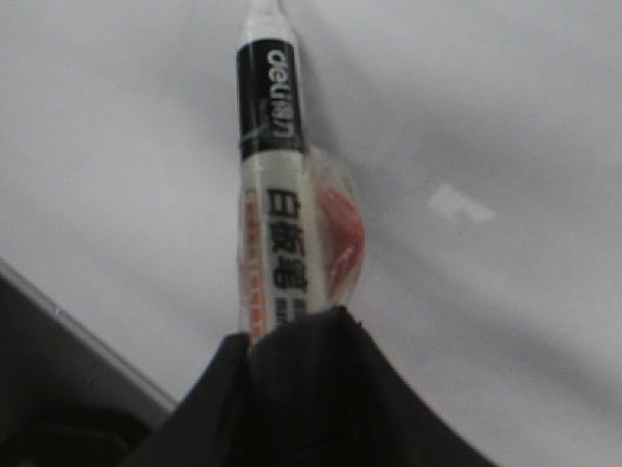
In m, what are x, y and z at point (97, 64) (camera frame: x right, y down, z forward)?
(-0.080, -0.064, 0.217)

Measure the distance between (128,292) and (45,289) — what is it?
0.09 m

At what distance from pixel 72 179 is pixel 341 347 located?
0.653 ft

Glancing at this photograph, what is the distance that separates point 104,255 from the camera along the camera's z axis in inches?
11.01

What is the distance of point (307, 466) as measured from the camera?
0.270 ft

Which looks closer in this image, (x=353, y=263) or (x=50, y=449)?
(x=353, y=263)

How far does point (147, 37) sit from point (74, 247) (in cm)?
13.5

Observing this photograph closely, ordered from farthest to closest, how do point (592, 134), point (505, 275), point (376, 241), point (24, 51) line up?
point (24, 51), point (376, 241), point (505, 275), point (592, 134)

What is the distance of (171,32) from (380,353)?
0.466 feet

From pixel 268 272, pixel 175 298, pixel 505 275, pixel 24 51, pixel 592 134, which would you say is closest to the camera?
pixel 268 272

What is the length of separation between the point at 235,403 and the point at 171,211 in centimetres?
15.9

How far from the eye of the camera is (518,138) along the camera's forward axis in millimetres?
152

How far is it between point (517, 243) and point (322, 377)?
0.09 m

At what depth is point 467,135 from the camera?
158 mm

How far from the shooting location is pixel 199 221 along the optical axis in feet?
0.75

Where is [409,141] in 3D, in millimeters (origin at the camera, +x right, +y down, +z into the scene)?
(28, -26, 168)

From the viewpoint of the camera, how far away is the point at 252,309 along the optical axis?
0.362 ft

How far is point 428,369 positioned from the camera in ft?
0.67

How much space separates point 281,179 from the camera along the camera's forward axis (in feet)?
0.39

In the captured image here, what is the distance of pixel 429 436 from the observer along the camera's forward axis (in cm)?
7.5

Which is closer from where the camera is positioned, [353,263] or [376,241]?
[353,263]

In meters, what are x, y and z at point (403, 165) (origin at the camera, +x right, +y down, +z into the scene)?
(0.027, -0.020, 0.172)

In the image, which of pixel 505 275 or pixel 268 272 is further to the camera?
pixel 505 275
